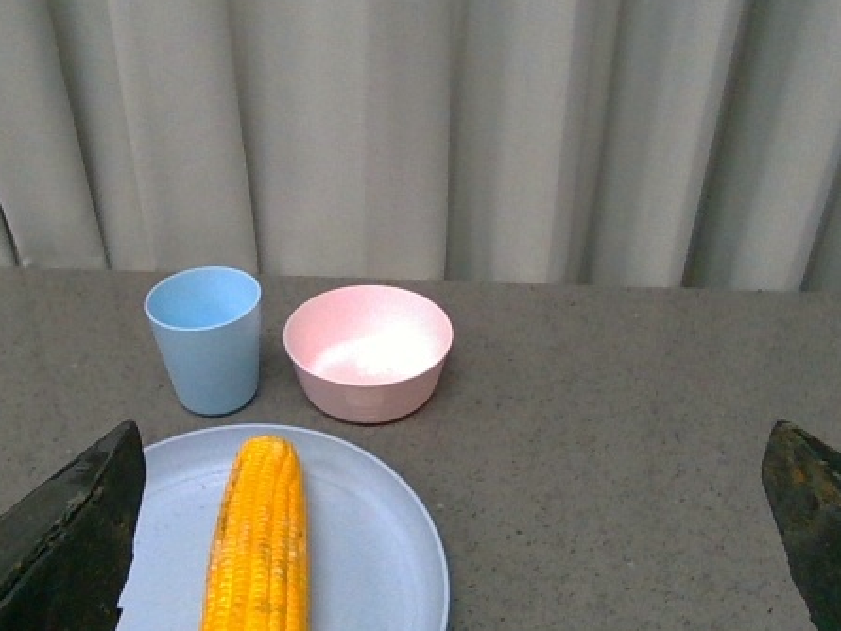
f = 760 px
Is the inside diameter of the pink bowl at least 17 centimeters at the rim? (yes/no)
no
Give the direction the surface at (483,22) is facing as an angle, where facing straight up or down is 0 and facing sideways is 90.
around 90 degrees
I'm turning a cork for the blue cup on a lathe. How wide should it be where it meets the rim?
around 7 centimeters
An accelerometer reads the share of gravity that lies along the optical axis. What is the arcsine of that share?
around 34 degrees
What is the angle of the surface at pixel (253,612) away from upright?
around 81 degrees
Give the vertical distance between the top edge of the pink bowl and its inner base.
around 4 centimeters
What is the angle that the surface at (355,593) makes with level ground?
around 2 degrees
